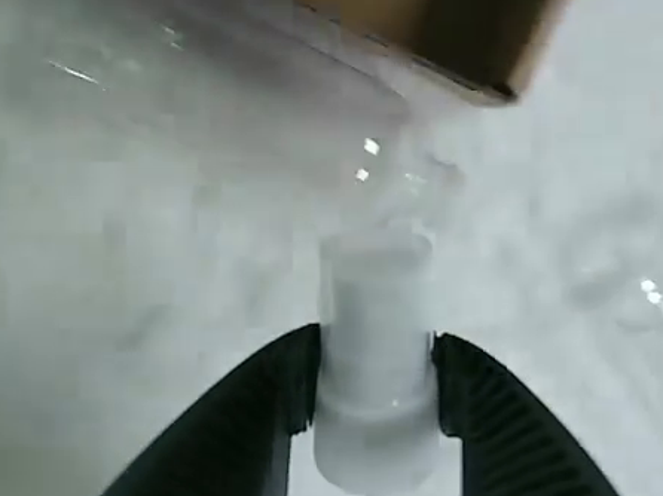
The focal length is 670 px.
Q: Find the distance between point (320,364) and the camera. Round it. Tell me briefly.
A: Roughly 14 cm.
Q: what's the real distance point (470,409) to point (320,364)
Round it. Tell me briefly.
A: It's about 4 cm.
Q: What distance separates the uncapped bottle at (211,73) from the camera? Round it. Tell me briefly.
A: 21 cm.
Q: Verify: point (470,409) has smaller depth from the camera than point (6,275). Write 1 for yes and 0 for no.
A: 1
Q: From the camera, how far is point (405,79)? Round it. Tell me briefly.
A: Around 21 cm.
